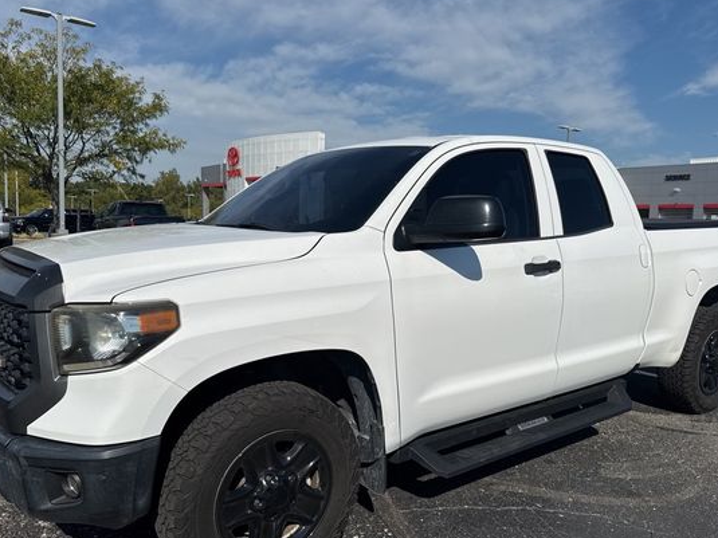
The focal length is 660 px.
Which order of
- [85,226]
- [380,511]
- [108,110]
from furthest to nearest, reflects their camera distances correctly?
[85,226]
[108,110]
[380,511]

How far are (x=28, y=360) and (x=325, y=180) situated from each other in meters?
1.81

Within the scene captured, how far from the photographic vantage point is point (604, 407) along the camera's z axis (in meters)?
3.89

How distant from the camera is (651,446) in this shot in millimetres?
4309

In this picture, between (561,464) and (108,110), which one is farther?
(108,110)

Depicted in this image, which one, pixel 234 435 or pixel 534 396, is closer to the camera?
pixel 234 435

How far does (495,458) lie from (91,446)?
1.84 m

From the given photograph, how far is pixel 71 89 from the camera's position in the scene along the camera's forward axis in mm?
22845

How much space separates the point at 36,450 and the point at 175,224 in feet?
5.87

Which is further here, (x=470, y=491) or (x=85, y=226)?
(x=85, y=226)

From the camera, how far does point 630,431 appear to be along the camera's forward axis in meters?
4.60

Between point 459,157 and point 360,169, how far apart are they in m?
0.52

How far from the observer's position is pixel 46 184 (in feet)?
80.3

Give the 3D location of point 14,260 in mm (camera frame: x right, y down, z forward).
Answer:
(-1347, -31, 2606)

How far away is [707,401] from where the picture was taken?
4882 millimetres

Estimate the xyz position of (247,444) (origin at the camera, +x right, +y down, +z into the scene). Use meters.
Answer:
(-0.41, 0.65, 2.42)

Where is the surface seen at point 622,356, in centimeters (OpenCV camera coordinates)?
(161, 53, 399)

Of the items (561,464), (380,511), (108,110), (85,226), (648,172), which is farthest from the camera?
(648,172)

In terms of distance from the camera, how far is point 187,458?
91.5 inches

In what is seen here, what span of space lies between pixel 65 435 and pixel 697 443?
3980 mm

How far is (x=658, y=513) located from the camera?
3.34 meters

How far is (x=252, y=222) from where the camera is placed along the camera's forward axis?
351 cm

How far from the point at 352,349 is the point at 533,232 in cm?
139
